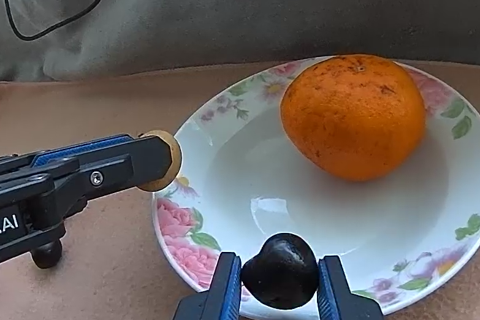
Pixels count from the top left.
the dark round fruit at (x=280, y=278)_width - 2.2 centimeters
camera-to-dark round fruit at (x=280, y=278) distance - 11.2 centimeters
